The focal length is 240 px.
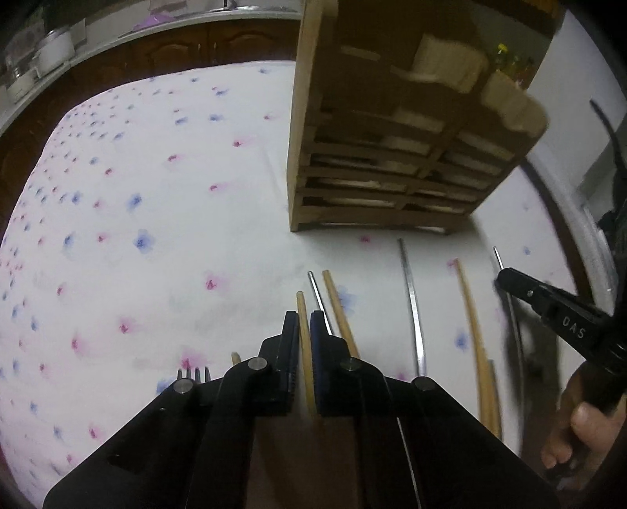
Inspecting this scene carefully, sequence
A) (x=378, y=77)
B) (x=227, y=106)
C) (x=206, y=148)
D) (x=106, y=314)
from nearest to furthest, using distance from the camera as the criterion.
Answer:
1. (x=378, y=77)
2. (x=106, y=314)
3. (x=206, y=148)
4. (x=227, y=106)

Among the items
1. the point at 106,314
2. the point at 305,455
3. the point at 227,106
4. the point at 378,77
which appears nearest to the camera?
the point at 378,77

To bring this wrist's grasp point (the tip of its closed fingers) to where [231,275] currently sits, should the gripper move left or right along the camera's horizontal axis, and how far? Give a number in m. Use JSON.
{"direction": "left", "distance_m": 0.041}

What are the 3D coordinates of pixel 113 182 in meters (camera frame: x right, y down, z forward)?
(-0.165, -0.066, 0.157)

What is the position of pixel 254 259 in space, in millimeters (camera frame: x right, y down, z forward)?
(-28, 1, 144)

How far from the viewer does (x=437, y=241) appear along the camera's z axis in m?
0.17

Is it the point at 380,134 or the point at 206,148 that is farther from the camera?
the point at 206,148

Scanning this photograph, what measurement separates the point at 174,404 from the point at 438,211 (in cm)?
18.5

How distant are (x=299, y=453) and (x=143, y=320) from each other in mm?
113

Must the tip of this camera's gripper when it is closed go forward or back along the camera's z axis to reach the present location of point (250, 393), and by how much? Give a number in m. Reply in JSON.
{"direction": "back", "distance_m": 0.064}

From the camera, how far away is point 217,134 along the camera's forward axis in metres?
0.20

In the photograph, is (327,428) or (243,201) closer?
(327,428)

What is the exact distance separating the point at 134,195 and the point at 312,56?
165 millimetres

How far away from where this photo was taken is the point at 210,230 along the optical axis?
0.490 ft

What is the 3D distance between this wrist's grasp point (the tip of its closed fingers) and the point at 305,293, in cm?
1.7

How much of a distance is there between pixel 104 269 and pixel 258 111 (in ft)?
0.68

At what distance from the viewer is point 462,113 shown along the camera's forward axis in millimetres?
78

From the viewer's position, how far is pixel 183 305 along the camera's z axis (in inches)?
4.92

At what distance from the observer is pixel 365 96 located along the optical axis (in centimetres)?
7.6

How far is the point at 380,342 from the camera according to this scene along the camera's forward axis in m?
0.13

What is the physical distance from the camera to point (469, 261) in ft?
0.56

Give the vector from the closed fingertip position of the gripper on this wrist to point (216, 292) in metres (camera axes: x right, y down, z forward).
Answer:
(-0.048, -0.015, 0.001)

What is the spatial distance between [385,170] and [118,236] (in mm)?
179

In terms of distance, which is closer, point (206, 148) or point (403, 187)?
point (403, 187)

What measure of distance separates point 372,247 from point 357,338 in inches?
2.47

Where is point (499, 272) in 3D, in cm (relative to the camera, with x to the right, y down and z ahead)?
(17.3, 1.3, 15.9)

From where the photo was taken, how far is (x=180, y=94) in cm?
23.0
